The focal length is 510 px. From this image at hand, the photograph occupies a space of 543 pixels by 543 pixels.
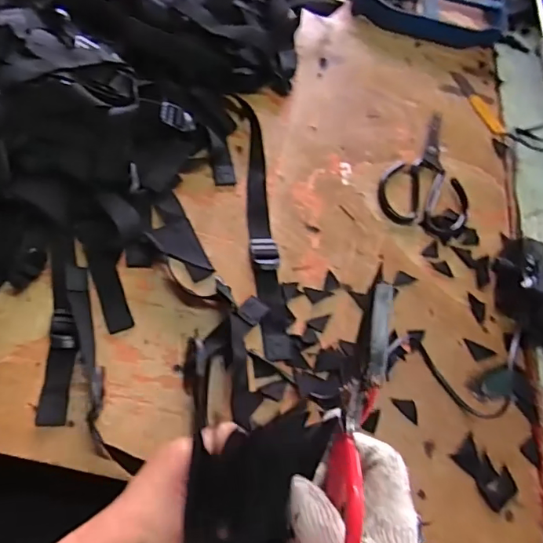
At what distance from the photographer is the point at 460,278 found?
23.07 inches

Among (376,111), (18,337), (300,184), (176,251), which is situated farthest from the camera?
(376,111)

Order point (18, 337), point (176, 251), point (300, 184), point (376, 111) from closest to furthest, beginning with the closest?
point (18, 337), point (176, 251), point (300, 184), point (376, 111)

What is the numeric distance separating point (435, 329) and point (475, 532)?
0.18 m

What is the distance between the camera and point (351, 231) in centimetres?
58.5

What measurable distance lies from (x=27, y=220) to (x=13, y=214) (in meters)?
0.01

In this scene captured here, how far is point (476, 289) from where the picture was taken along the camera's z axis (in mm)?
584

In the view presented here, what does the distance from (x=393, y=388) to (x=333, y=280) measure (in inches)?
4.78

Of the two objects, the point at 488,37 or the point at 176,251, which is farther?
the point at 488,37

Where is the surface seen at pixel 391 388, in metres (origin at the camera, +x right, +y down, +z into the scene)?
(0.114, 0.113, 0.519)

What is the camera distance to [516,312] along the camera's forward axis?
56.9 cm

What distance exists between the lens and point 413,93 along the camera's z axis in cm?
69.2

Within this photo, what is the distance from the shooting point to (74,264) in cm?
48.6

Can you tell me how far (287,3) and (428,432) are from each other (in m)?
0.55

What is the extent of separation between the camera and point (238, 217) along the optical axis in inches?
22.05

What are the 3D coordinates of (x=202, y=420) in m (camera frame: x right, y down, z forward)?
(-0.063, 0.133, 0.458)

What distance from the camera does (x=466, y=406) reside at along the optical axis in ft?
1.74

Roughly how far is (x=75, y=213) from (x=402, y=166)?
385mm

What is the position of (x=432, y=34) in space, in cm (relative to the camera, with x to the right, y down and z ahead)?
(22.1, -33.1, 73.1)

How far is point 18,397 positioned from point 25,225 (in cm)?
15.8

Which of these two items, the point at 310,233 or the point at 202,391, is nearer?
the point at 202,391

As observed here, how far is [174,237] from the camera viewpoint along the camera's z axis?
530 mm
